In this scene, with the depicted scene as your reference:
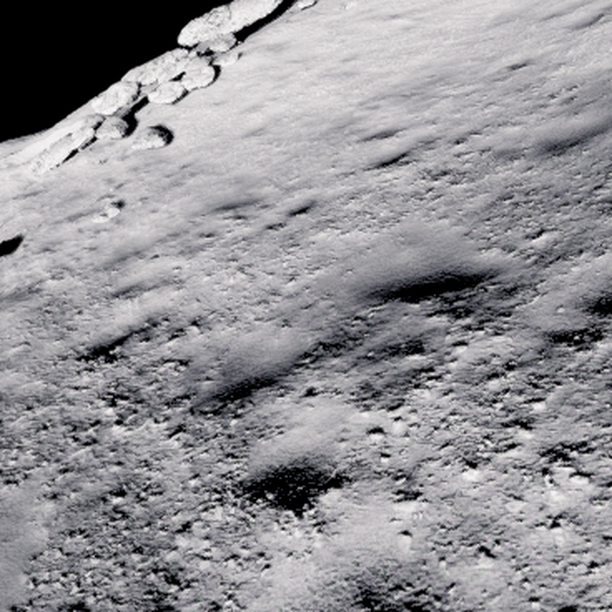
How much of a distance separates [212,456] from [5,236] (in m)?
9.03

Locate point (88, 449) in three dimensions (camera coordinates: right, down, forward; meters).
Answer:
(-1.79, 1.18, 4.50)

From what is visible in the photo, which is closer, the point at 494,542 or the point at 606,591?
the point at 606,591

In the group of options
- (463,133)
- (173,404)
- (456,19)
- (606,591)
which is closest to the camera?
(606,591)

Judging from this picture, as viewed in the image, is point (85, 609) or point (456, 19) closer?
point (85, 609)

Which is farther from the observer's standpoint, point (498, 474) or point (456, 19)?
point (456, 19)

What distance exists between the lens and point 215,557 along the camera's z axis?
3.07 metres

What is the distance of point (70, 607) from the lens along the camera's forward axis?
319 cm

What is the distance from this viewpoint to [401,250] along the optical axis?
5006 mm

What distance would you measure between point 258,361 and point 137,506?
1411 mm

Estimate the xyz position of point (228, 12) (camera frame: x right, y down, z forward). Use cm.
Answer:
(-217, -835, 1498)

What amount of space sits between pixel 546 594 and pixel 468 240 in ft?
10.0

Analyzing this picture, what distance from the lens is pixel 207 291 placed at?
19.4ft

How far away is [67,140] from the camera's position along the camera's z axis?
13.6 m

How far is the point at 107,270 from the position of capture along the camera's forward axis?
7452mm

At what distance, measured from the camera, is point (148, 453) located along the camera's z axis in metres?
4.14

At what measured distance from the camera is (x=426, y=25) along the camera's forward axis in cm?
1089

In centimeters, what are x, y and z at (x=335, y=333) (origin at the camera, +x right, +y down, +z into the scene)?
(24, 22, 433)

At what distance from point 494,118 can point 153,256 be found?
15.8 feet

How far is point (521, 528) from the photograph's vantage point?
2.42 metres

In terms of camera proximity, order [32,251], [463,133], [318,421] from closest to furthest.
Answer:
1. [318,421]
2. [463,133]
3. [32,251]

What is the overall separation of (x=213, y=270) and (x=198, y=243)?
0.91m

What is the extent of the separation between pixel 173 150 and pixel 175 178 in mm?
1725
